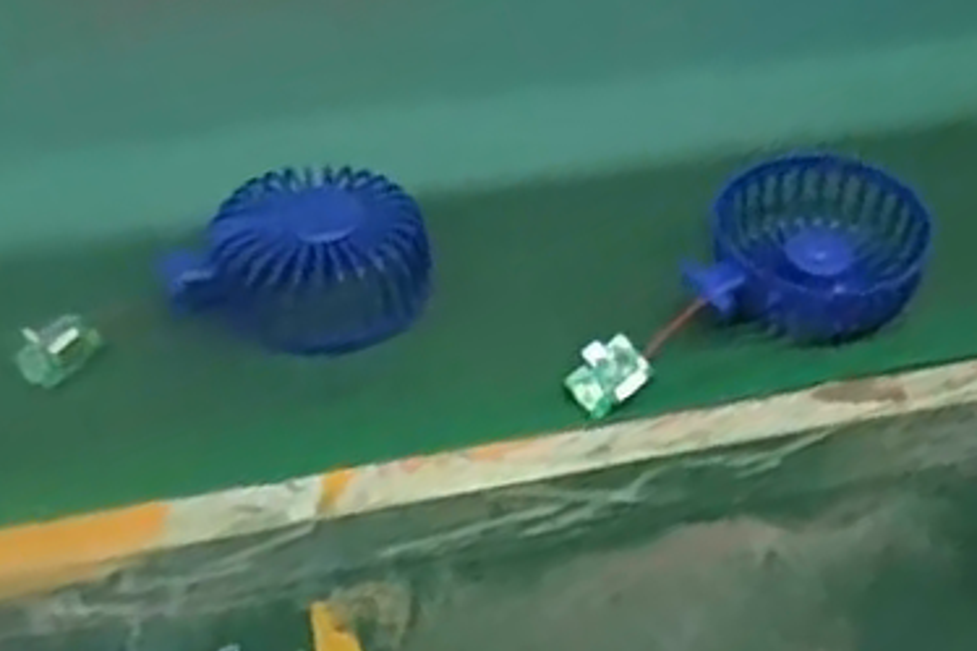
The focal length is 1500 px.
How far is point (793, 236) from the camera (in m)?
0.622
